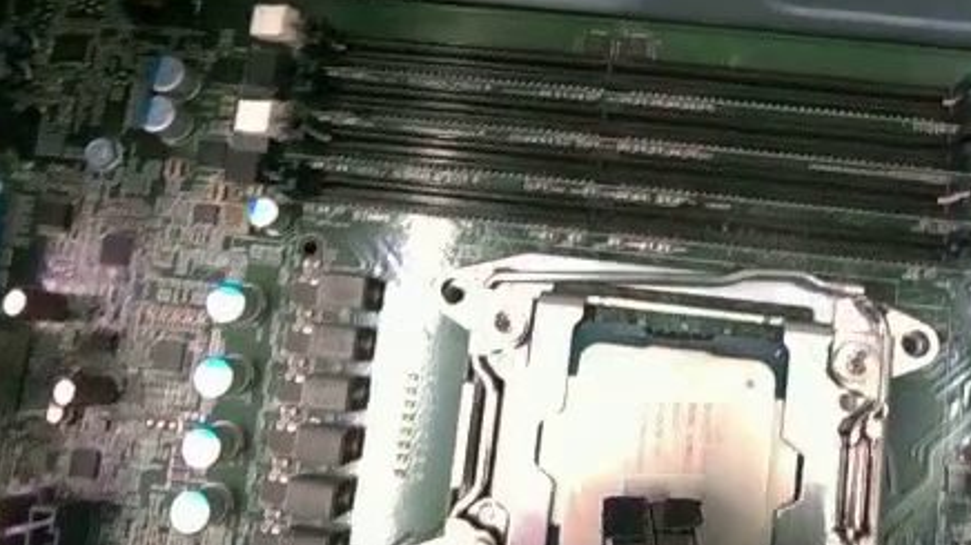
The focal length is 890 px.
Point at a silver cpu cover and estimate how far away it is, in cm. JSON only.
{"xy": [582, 412], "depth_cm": 17.2}
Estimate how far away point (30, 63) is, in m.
0.198
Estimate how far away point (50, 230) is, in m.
0.191
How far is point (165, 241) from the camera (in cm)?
19.0
